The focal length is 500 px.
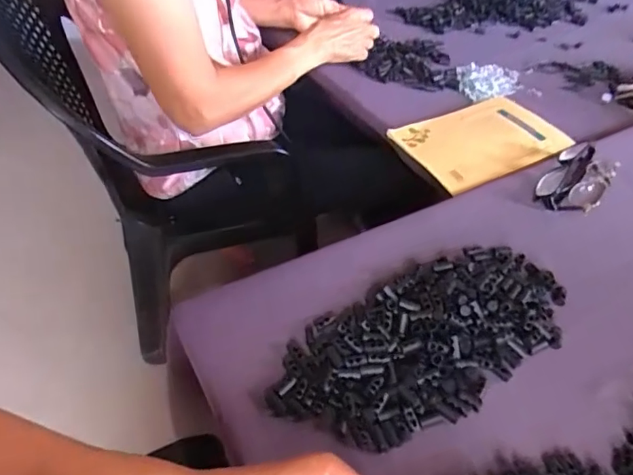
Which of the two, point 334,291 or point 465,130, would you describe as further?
point 465,130

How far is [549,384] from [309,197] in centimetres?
49.8

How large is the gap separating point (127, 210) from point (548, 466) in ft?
2.259

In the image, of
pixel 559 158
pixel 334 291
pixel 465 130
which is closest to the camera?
pixel 334 291

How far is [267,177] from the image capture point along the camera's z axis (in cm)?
77.0

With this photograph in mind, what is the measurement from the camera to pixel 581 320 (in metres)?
0.451

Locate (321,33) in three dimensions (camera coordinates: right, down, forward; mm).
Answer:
(8, -306, 750)

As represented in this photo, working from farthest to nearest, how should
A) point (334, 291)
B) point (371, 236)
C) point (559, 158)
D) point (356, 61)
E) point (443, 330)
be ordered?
point (356, 61), point (559, 158), point (371, 236), point (334, 291), point (443, 330)

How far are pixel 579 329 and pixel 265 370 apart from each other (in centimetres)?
27.7

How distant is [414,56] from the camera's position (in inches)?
33.46

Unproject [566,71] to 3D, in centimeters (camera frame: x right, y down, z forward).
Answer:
(41.5, -27.5, 83.0)

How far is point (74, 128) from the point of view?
1.927 ft

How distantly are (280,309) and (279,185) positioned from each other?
37.4 cm

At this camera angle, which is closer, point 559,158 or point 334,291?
point 334,291

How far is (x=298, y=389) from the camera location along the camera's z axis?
0.383 meters

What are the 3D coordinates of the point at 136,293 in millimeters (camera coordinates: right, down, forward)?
(-350, 109, 976)

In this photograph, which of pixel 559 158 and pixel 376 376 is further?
pixel 559 158

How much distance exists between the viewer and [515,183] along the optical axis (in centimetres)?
58.6

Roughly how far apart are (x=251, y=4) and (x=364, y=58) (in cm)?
22.2

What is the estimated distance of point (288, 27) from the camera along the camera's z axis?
0.890m

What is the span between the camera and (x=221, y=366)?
1.306 ft

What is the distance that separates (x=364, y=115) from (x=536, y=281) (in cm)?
44.0

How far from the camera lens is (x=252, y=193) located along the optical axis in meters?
0.786
